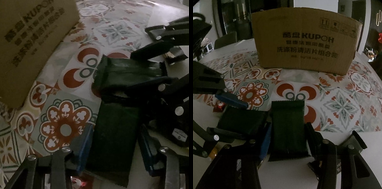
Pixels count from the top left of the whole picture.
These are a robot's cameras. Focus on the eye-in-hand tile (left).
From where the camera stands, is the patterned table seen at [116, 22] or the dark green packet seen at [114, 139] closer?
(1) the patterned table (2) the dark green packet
(2) the dark green packet
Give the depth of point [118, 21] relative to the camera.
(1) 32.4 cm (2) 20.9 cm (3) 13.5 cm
(2) 20.9 cm
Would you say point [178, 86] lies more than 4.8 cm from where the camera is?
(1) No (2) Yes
(2) Yes
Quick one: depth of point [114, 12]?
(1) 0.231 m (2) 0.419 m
(1) 0.231 m
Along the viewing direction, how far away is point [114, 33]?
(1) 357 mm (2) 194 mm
(2) 194 mm
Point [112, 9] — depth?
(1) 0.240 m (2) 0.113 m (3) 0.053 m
(1) 0.240 m
